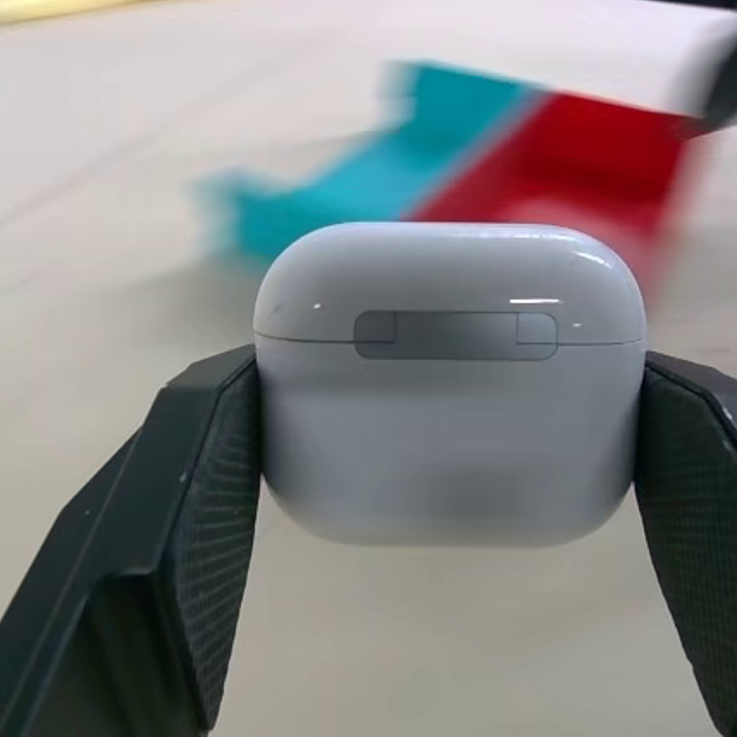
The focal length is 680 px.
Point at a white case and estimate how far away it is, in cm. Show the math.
Pixel: (446, 379)
Edge pixels: (261, 382), (638, 386)
Apparent span = √((638 - 261)² + (386 - 382)²) = 377 px
True span ≈ 4.9 cm
Distance = focal length × true span / apparent span = 680 × 4.9 / 377 = 8.8 cm
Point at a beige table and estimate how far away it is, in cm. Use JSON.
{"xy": [4, 288], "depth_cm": 25.5}
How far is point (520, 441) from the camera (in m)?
0.086
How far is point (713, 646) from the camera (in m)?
0.069
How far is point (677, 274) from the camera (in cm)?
26.1
